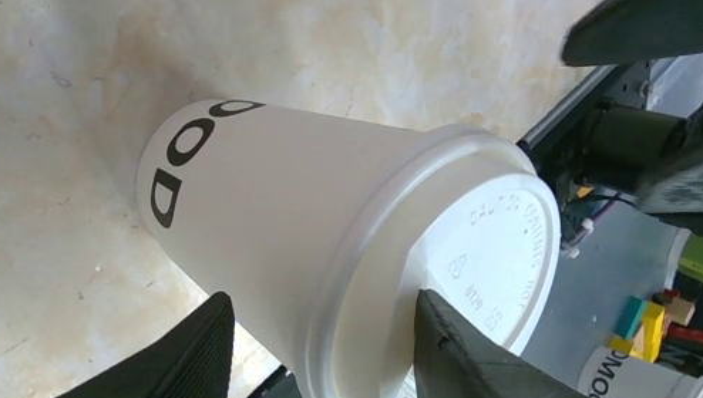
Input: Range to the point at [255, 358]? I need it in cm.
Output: 29.2 cm
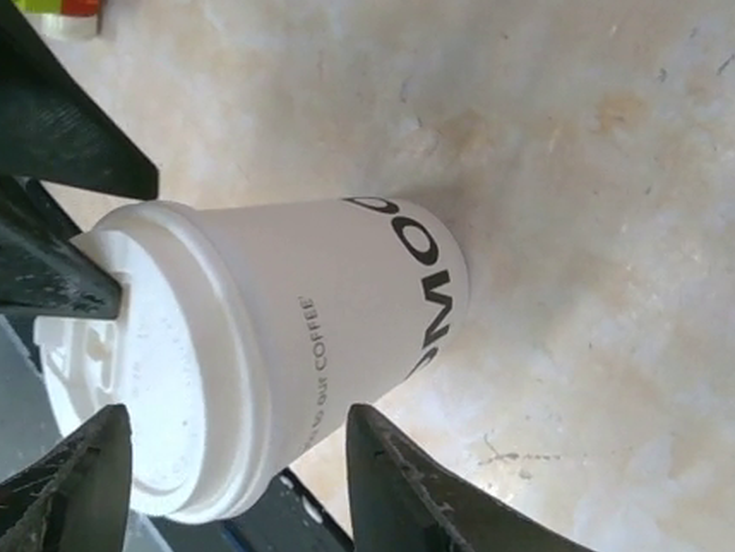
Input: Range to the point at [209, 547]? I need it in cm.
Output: 39.0 cm
